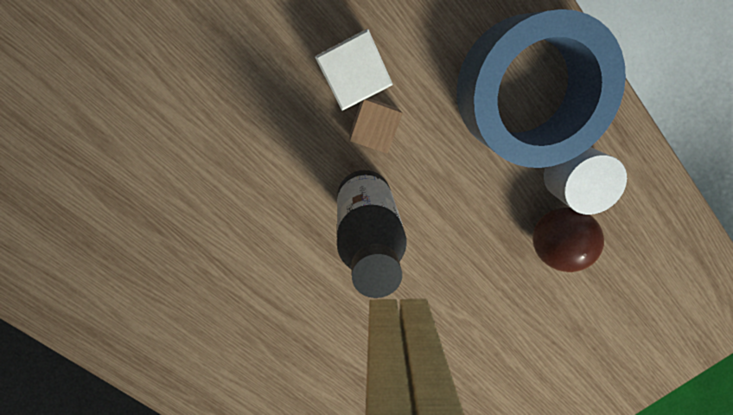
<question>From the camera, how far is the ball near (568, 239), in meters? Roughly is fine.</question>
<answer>~0.34 m.</answer>
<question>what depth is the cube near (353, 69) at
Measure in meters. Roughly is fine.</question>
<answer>~0.29 m.</answer>
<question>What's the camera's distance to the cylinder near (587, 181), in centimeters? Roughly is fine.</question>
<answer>~34 cm.</answer>
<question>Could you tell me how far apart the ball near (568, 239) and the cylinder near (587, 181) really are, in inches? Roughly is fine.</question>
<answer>~2 in.</answer>
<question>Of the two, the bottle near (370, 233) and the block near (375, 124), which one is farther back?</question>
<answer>The block.</answer>
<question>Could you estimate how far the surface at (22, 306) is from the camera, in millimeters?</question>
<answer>~393 mm.</answer>
